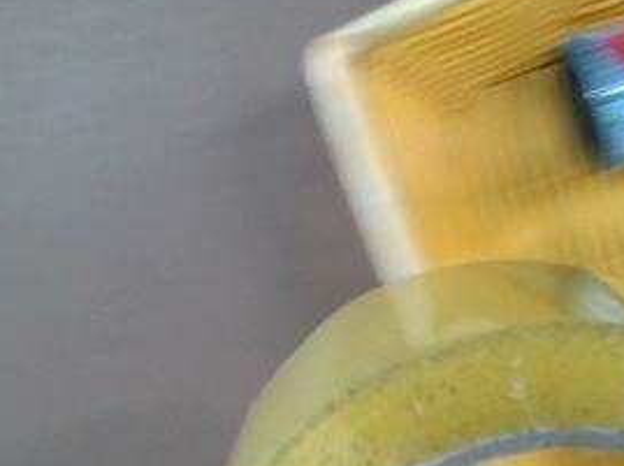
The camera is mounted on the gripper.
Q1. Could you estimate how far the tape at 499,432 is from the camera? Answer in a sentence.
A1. The distance from the camera to the tape at 499,432 is 11.6 centimetres.

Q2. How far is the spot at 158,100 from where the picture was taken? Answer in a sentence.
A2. In this image, the depth of the spot at 158,100 is roughly 35.3 centimetres.

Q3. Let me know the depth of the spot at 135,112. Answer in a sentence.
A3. The camera sees the spot at 135,112 at a depth of 35.4 centimetres.

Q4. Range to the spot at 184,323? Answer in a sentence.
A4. The camera sees the spot at 184,323 at a depth of 35.5 centimetres.

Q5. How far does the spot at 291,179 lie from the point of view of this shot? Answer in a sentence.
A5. The estimated depth of the spot at 291,179 from the camera is 35.0 centimetres.

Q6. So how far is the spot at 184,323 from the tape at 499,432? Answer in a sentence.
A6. The distance of the spot at 184,323 from the tape at 499,432 is about 25.1 centimetres.

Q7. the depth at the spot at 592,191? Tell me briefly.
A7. The camera depth at the spot at 592,191 is 33.4 centimetres.

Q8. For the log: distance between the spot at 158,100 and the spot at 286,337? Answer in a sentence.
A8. The spot at 286,337 lies at a distance from the spot at 158,100 of about 10.5 centimetres.

